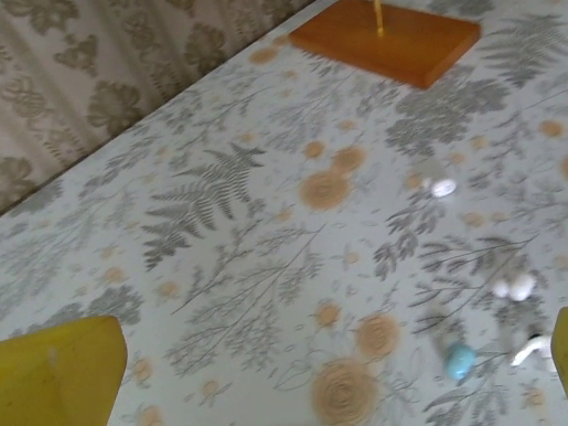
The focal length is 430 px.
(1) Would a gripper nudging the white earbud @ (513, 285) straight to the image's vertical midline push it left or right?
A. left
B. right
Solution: A
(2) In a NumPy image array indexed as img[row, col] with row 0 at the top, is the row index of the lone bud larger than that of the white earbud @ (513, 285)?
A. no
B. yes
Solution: A
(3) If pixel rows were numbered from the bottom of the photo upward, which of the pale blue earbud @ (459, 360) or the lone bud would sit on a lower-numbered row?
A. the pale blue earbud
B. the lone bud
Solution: A
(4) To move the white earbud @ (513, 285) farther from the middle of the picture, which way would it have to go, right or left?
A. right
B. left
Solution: A
